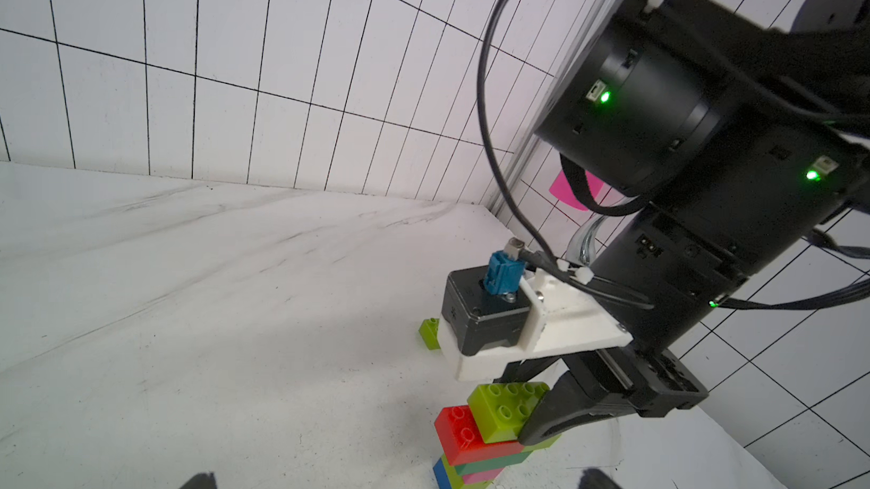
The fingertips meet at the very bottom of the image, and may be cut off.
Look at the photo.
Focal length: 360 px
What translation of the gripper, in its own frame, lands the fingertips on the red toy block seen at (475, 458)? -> 61 mm to the right, 132 mm down, 113 mm forward
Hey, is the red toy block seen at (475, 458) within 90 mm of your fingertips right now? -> no
